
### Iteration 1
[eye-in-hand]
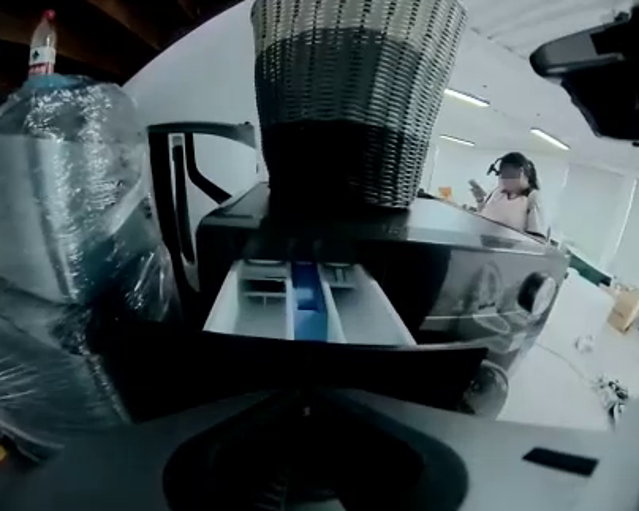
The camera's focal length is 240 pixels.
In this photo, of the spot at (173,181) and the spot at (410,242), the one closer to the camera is the spot at (410,242).

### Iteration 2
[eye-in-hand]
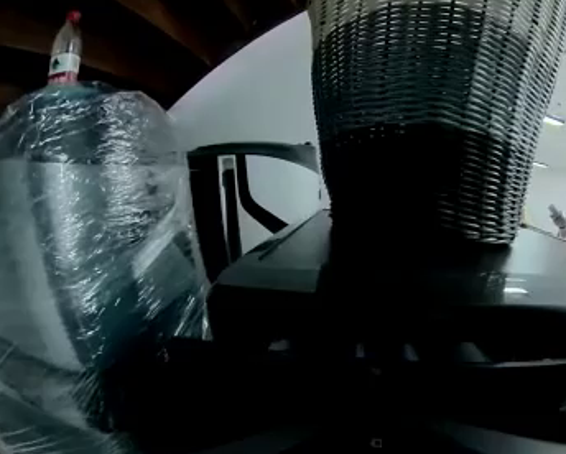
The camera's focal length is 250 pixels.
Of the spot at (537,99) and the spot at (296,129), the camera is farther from the spot at (296,129).
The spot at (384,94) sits 273 mm from the camera.

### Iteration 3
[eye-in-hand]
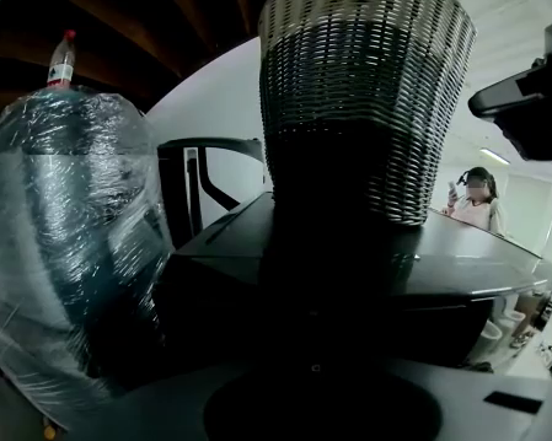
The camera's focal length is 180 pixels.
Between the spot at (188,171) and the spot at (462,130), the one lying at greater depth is the spot at (462,130).
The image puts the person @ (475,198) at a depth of 945 mm.
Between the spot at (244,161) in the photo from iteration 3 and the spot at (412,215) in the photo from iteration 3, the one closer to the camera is the spot at (412,215) in the photo from iteration 3.
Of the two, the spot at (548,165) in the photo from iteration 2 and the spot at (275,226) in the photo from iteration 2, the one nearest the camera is the spot at (275,226) in the photo from iteration 2.
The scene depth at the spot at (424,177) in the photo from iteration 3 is 234 mm.
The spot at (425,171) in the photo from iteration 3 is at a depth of 231 mm.
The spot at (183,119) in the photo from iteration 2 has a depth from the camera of 1718 mm.
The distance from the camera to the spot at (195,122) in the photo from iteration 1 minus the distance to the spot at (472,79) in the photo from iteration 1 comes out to -1771 mm.
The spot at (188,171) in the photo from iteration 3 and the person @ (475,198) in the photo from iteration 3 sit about 1954 mm from each other.
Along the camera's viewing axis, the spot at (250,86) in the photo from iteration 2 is 1550 mm out.
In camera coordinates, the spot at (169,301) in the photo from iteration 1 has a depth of 677 mm.
